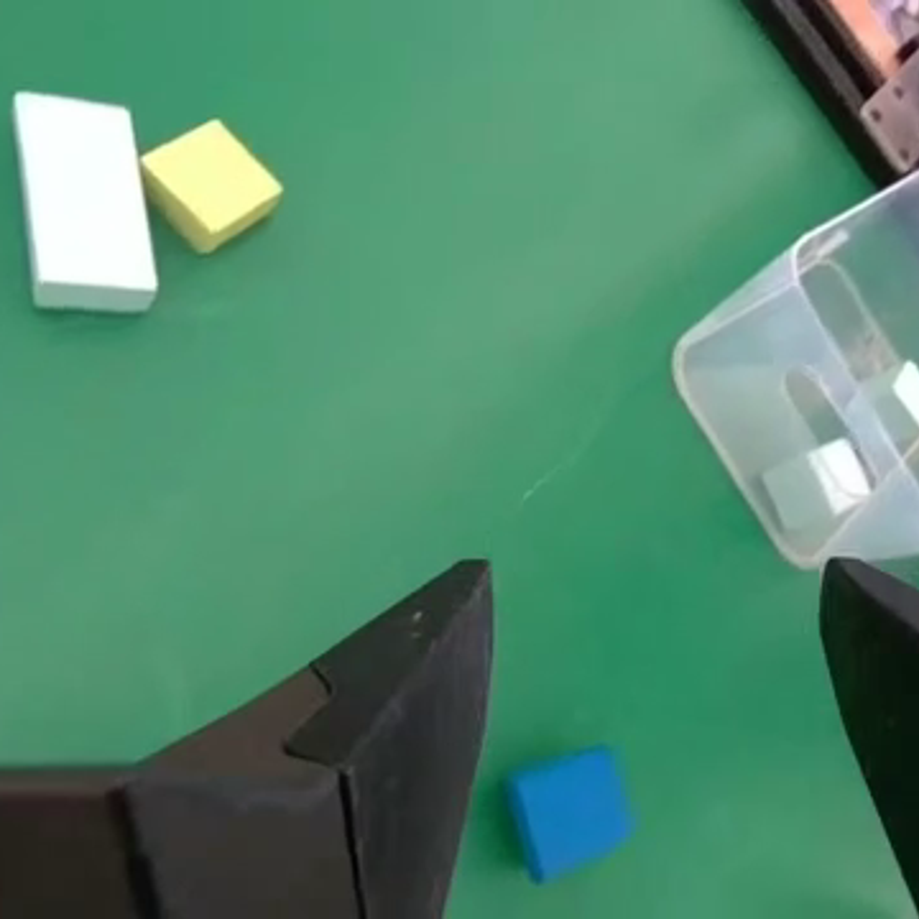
Input: Which vertical edge of the picture, right or left, is furthest from the mint bar at x=82, y=197? Format: JSON
Output: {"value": "right"}
Input: Going left to right through the image, is the mint bar at x=82, y=197 the first of the blue cube at x=573, y=815 and the mint bar at x=82, y=197 you would count? Format: JSON
Output: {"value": "yes"}
Input: Scanning upward from the bottom edge of the image, which of the blue cube at x=573, y=815 or the yellow cube at x=210, y=182 do you hit last? Format: JSON
Output: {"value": "the yellow cube"}
Input: Ranking the objects by how close they appear to the image's bottom edge, closest first, does the mint bar at x=82, y=197 rank above the blue cube at x=573, y=815? Format: JSON
Output: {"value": "no"}
